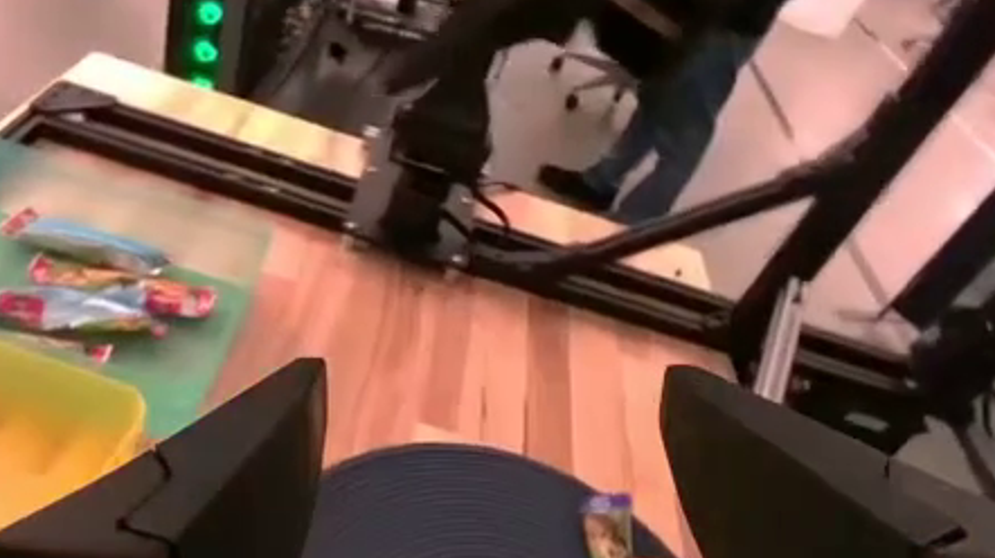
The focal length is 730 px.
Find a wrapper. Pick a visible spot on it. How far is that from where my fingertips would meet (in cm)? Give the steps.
Where the fingertips would meet: pixel (511, 401), depth: about 11.0 cm
Wrapper: pixel (57, 235), depth: about 60.7 cm
Forward = object depth - fingertip depth = 60.7 - 11.0 = 49.7 cm
Right of the fingertips: about -33.4 cm
Down from the fingertips: about -5.1 cm
Straight-line distance = sqrt(forward^2 + right^2 + down^2) = sqrt(49.7^2 + (-33.4)^2 + (-5.1)^2) = 60.1 cm
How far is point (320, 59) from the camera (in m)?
2.990
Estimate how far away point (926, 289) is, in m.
2.967
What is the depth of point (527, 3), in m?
0.253
